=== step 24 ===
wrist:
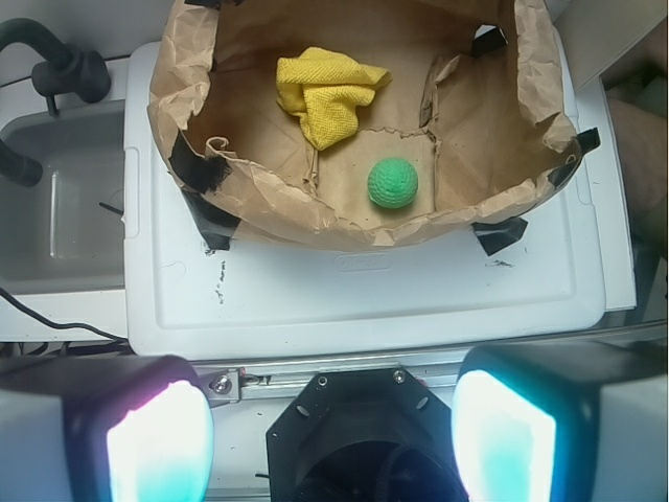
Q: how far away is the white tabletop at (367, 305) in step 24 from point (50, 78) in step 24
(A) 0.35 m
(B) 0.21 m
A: (A)
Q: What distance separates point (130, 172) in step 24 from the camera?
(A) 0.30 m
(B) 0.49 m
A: (A)
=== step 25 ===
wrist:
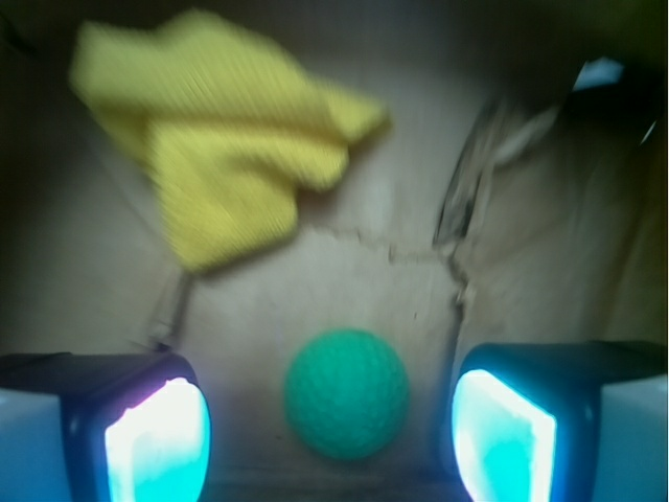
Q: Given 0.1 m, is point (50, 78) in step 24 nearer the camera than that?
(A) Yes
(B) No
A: (B)
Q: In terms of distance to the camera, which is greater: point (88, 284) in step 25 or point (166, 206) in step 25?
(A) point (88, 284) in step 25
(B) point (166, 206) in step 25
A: (A)
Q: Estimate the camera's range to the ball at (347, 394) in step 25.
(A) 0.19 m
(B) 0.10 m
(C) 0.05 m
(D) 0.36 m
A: (B)
